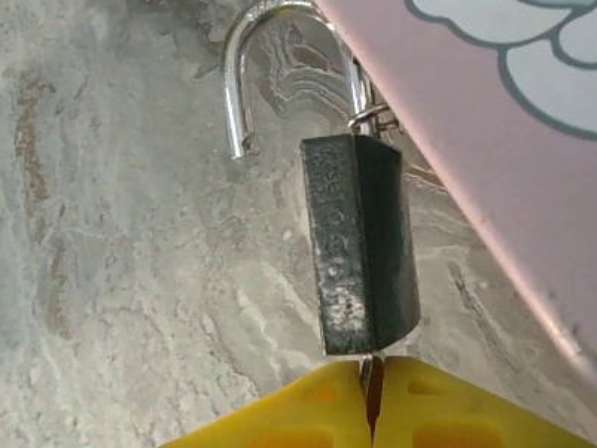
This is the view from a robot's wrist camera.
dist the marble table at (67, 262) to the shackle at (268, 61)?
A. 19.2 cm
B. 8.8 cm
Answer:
B. 8.8 cm
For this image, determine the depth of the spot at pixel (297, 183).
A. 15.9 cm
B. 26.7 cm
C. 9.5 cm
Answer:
A. 15.9 cm
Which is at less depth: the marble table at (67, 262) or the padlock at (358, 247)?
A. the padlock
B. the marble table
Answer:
A. the padlock
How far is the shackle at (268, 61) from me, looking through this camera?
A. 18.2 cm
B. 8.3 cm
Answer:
A. 18.2 cm
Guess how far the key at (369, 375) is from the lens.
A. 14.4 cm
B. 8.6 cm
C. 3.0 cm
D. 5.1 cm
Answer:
B. 8.6 cm
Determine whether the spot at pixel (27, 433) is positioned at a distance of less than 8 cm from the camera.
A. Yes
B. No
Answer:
B. No
